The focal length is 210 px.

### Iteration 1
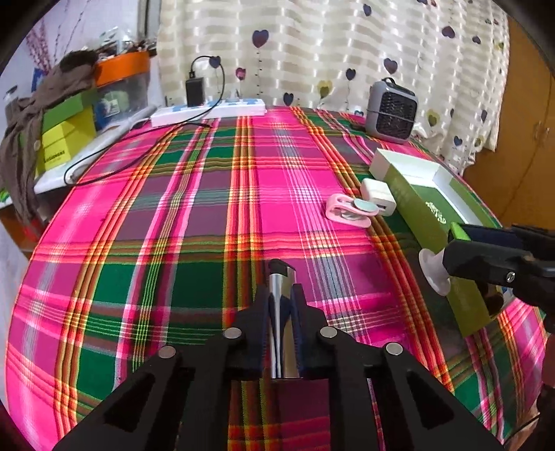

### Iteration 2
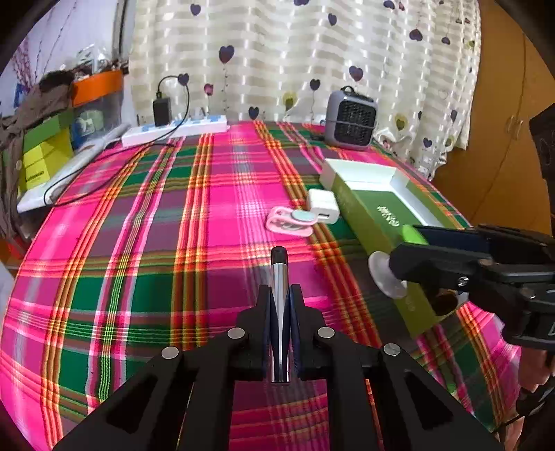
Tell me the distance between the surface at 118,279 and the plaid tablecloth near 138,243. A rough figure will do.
46 mm
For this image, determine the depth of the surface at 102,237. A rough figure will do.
182 mm
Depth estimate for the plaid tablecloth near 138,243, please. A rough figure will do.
184 mm
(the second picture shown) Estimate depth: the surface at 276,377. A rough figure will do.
84 mm
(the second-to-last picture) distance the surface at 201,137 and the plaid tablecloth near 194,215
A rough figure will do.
198 mm
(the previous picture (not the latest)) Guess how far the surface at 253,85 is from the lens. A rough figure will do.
548 mm
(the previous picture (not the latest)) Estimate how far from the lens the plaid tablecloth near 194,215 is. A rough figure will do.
187 mm
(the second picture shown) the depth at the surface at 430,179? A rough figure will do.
881 mm
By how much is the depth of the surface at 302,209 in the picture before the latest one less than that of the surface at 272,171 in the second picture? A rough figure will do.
107 mm
